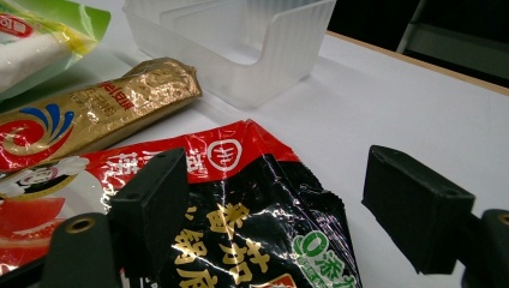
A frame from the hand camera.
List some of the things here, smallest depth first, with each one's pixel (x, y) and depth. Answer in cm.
1. black and red food packet: [256, 216], 14.7 cm
2. gold foil package: [94, 118], 20.6 cm
3. green and white package: [40, 40], 22.0 cm
4. clear plastic bin: [244, 53], 36.4 cm

